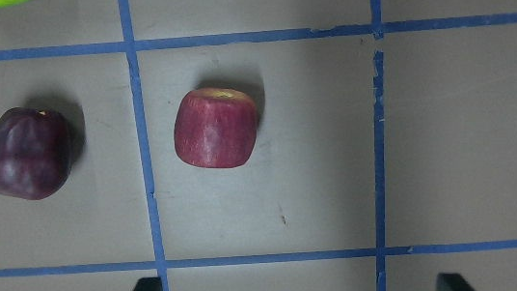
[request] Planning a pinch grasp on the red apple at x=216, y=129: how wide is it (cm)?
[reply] 7.4
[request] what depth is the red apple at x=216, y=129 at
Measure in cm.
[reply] 38.3
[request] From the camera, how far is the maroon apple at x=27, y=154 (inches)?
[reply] 15.8
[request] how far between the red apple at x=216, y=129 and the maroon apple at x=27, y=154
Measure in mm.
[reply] 174
